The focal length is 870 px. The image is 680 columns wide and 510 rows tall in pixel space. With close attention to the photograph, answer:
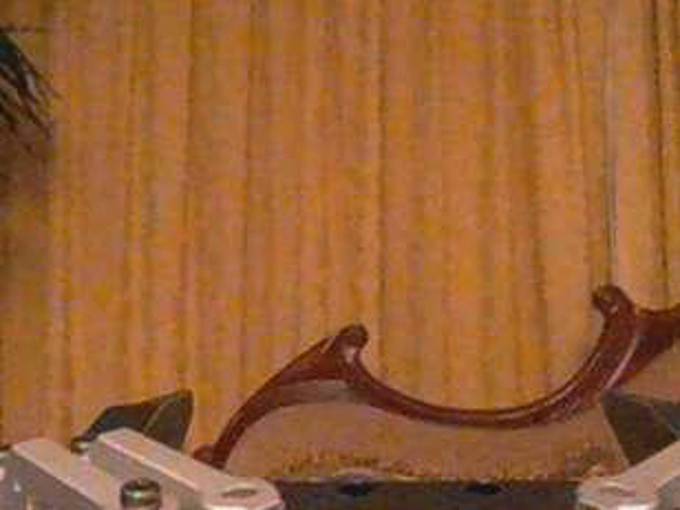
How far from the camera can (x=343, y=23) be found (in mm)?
2400

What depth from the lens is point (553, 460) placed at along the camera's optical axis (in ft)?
5.58

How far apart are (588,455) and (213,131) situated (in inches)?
52.37

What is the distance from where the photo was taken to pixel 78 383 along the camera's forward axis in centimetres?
243.6

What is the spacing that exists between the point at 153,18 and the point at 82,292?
2.596ft

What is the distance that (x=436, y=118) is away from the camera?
2396 millimetres

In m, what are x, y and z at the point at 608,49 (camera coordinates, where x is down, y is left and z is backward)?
(-0.574, -0.748, -2.374)

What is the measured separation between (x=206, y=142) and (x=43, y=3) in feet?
2.00

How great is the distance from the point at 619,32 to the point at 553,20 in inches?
7.42

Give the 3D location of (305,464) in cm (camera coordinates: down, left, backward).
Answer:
(40.2, 6.5, -169.8)

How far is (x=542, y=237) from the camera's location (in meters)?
2.37

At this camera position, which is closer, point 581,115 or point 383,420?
point 383,420

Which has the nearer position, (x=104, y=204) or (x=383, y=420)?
(x=383, y=420)

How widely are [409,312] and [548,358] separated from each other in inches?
15.78

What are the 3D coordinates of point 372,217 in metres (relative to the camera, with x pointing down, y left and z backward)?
(-0.106, -0.089, -2.404)

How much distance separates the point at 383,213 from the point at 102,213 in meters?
0.78

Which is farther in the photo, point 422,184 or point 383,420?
point 422,184

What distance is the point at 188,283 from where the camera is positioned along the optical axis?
2.43 metres

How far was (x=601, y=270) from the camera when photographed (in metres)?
2.39

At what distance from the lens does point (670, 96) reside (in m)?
2.37

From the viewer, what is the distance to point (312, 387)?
1.88 m
